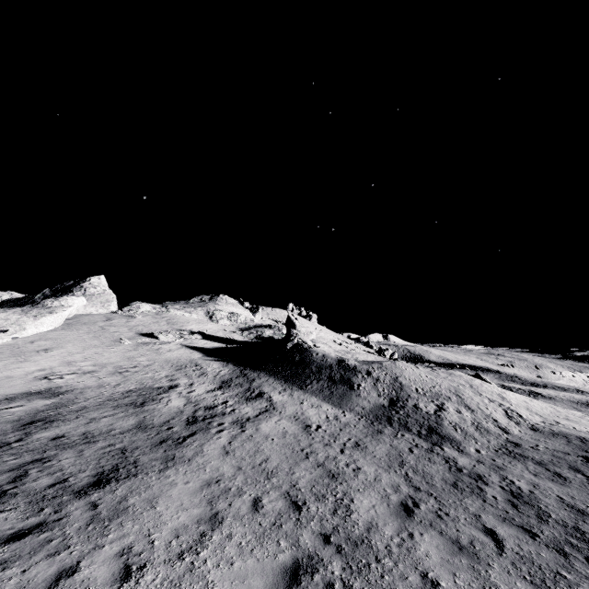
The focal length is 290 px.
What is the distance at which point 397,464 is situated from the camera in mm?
11023

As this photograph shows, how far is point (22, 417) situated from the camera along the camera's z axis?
12938 mm

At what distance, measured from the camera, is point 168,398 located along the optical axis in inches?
698

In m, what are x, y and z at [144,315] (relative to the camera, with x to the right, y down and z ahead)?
(-20.77, 2.86, 40.66)

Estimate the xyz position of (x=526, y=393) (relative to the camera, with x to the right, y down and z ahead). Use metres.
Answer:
(53.31, 22.70, 67.56)

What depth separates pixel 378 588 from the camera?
550 cm

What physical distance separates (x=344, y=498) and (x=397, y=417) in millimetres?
8895

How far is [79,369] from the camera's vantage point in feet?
66.7

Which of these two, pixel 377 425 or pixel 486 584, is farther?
pixel 377 425

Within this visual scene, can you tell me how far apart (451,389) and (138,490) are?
20.4 m

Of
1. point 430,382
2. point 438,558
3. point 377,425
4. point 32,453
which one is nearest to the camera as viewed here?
point 438,558

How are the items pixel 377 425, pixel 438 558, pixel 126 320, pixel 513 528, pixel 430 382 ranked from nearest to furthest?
pixel 438 558 → pixel 513 528 → pixel 377 425 → pixel 430 382 → pixel 126 320

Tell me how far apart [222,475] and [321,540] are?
13.1 ft

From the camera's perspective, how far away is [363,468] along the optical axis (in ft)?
34.4

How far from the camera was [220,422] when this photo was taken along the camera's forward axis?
569 inches

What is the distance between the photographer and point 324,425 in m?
14.9

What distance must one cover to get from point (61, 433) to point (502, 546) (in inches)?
600

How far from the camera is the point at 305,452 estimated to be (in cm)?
1156

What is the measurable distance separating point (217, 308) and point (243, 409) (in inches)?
1333

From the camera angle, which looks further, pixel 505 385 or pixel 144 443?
pixel 505 385

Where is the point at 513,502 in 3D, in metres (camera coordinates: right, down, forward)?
(6.52, 6.17, 8.75)

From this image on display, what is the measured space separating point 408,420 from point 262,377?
36.4 ft

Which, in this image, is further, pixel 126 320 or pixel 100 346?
pixel 126 320
